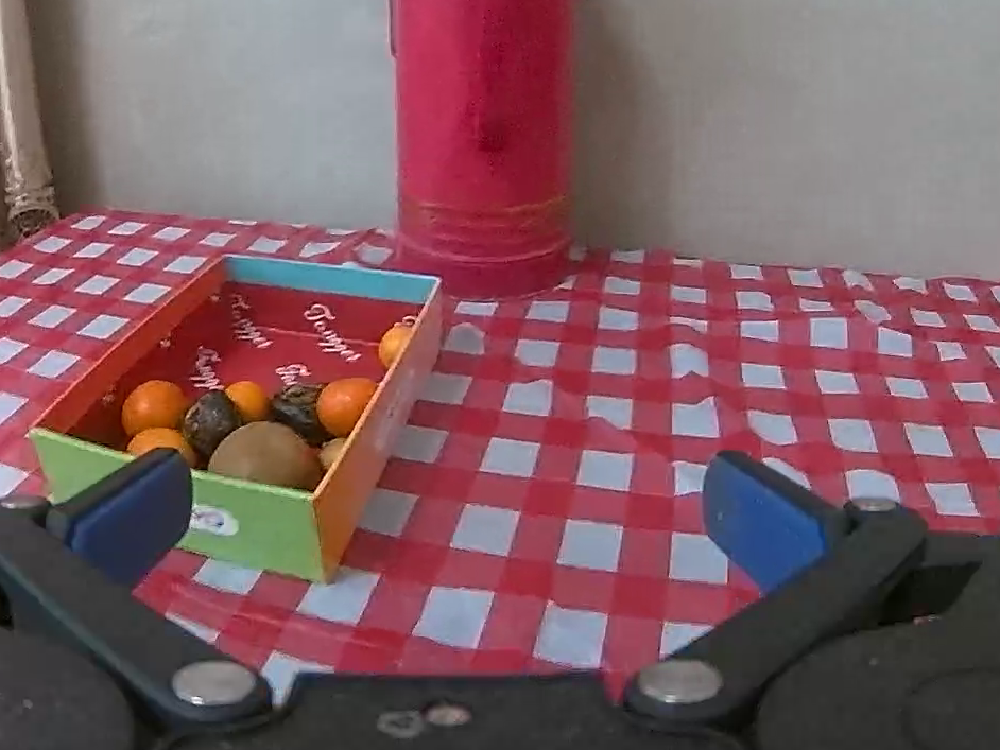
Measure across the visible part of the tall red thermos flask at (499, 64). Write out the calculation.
True size ≈ 13.4 cm
Edge pixels: (396, 64), (570, 64)
Apparent size = 570 − 396 = 174 px
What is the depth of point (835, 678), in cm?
5.3
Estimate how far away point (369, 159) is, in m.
0.778
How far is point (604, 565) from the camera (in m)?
0.368
